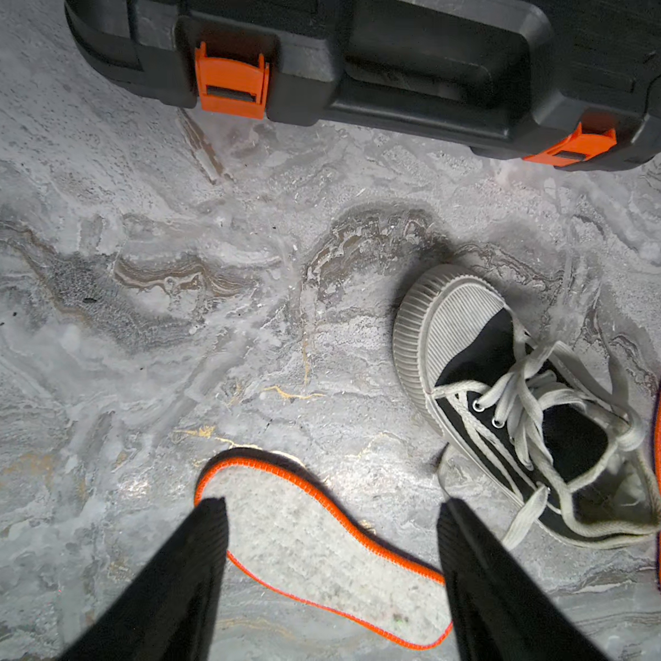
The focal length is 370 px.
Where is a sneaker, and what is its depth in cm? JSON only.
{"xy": [521, 409], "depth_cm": 23.3}
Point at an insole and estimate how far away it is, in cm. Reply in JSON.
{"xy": [301, 547], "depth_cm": 27.5}
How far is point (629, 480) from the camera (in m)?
0.276
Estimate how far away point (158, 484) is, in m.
0.249
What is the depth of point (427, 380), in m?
0.250
